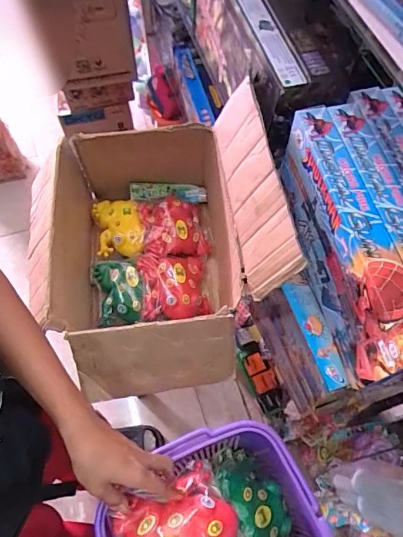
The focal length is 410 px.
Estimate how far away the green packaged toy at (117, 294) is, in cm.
87.3
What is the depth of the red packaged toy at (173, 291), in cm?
87.3
